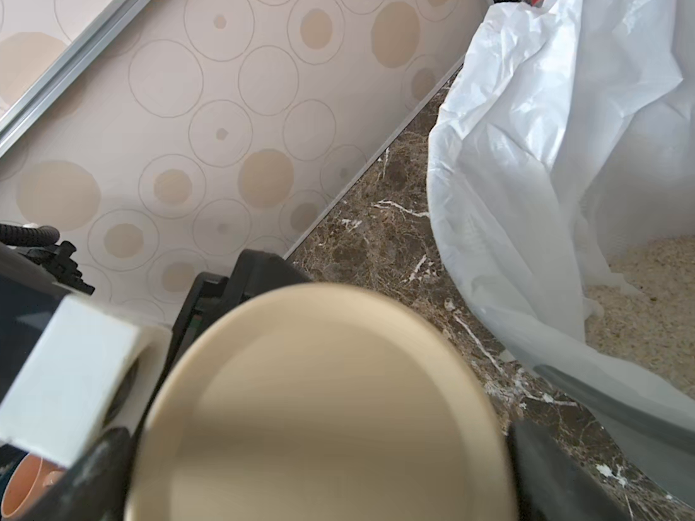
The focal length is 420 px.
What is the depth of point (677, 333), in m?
0.330
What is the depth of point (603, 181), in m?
0.304
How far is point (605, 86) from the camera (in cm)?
25.4
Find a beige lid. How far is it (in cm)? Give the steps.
Location: (321, 465)
Endpoints: (142, 435), (502, 435)
Size in pixels = 502 - 142 = 360 px
Actual size ≈ 7.4 cm
Depth = focal length * actual size / size in pixels = 420 * 7.4 / 360 = 8.6 cm
